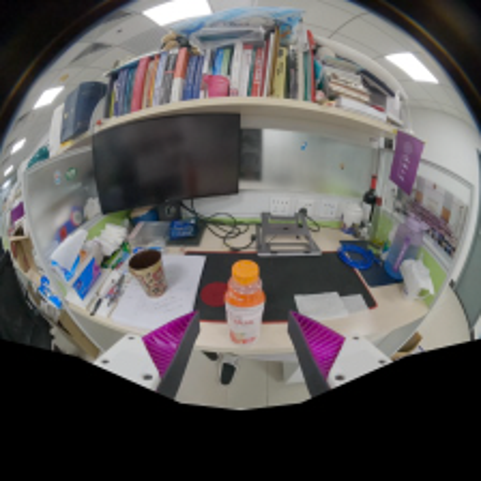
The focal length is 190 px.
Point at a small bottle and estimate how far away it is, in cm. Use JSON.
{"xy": [245, 303], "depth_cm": 27.4}
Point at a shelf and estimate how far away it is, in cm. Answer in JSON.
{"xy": [215, 108], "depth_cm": 46.7}
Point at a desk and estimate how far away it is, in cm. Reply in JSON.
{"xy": [323, 286], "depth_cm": 49.4}
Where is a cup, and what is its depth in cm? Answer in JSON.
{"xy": [149, 271], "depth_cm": 39.0}
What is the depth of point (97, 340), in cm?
95.8
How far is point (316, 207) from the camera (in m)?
0.79
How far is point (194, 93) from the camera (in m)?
0.45
